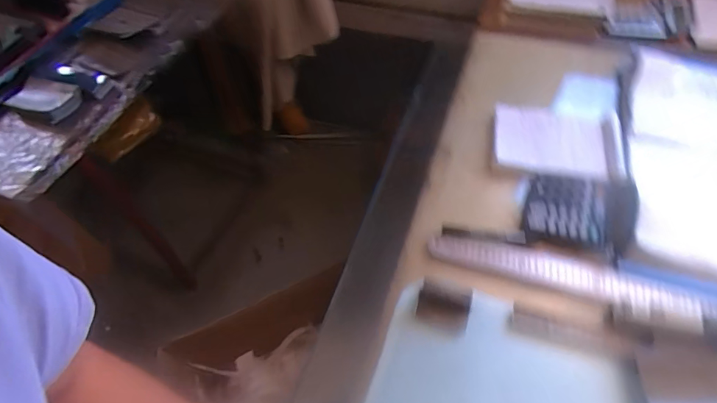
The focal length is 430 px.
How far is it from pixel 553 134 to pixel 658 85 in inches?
8.11

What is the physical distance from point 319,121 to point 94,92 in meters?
0.960

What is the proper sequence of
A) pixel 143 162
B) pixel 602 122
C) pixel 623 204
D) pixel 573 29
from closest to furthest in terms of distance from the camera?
pixel 623 204, pixel 602 122, pixel 573 29, pixel 143 162

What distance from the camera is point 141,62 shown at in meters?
1.062

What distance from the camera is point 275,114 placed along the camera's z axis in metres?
1.766

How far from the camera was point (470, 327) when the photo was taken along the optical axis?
1.843 ft

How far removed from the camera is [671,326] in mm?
525

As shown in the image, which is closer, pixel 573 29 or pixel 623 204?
pixel 623 204

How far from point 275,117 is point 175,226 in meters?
0.605

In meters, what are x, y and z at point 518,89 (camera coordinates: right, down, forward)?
(0.375, -0.263, 1.005)

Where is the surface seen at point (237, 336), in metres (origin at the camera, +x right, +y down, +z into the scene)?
(-0.277, 0.309, 0.981)

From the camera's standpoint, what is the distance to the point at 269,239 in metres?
1.638

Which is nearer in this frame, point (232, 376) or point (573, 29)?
point (573, 29)

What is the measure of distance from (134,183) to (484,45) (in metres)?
1.493

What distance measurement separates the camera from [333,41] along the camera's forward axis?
1.428 m

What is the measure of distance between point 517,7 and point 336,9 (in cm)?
65.1

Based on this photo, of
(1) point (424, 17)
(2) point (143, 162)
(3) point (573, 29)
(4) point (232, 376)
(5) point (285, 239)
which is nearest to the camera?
(3) point (573, 29)

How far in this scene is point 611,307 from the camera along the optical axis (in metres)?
0.566

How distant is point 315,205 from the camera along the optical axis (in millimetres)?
1695

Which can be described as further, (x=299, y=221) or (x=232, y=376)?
(x=299, y=221)

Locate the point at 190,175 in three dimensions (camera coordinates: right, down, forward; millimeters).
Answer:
(-714, -111, 1822)

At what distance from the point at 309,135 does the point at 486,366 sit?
4.865 feet

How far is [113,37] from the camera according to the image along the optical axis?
111.0 centimetres
